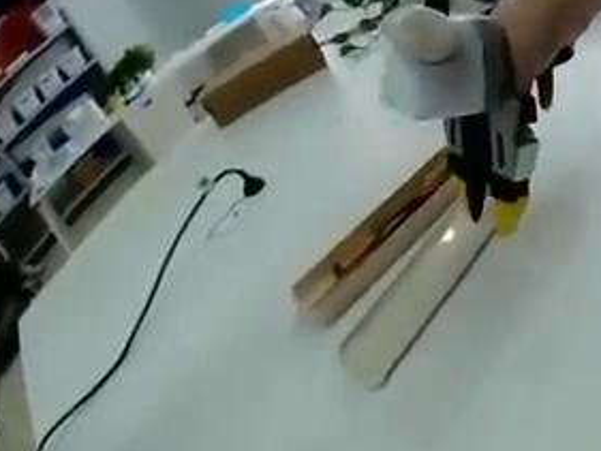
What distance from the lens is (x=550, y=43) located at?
10.04 inches

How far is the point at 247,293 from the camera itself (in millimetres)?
517

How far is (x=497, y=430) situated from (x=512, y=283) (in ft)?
0.414

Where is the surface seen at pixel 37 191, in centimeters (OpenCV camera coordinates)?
(-200.2, -29.5, 298.5)

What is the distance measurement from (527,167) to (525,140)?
1.05 inches

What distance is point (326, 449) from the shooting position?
0.313 m

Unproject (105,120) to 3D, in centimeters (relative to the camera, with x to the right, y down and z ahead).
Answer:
(-149.1, -79.3, 313.0)

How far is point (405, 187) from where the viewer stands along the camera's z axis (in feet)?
1.513

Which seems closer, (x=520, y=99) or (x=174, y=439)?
(x=520, y=99)

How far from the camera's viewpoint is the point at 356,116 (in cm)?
71.8

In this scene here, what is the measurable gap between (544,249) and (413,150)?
0.822 feet

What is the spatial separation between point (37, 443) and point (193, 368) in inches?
14.39

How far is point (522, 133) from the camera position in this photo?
0.985 feet

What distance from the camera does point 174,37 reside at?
4980mm

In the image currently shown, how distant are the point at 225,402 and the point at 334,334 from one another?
0.417 feet

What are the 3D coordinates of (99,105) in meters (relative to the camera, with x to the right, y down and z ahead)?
(-1.690, -0.990, 3.387)

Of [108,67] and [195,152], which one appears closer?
[195,152]

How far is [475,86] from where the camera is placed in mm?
264

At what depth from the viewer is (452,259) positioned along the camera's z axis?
1.257 ft

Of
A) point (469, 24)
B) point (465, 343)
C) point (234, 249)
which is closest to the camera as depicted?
point (469, 24)

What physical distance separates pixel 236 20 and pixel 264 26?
11.38 inches

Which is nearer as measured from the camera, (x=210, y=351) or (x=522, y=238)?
(x=522, y=238)

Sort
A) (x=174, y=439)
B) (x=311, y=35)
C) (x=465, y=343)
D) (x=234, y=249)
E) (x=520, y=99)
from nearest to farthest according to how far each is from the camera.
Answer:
(x=520, y=99)
(x=465, y=343)
(x=174, y=439)
(x=234, y=249)
(x=311, y=35)
